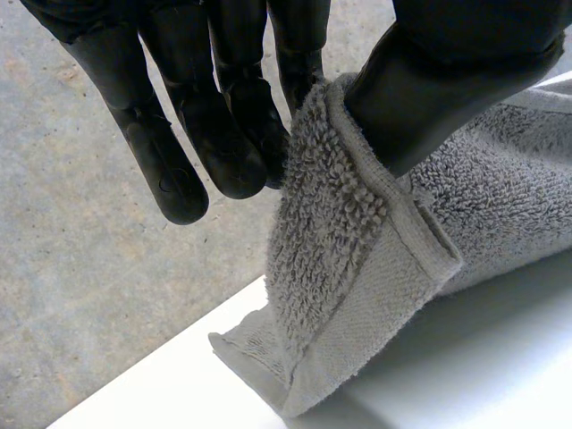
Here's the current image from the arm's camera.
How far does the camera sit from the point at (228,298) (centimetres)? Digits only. 56.6
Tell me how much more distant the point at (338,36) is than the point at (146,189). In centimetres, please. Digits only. 13.0
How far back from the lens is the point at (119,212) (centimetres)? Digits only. 51.7
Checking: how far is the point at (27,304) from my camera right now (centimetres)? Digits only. 47.2
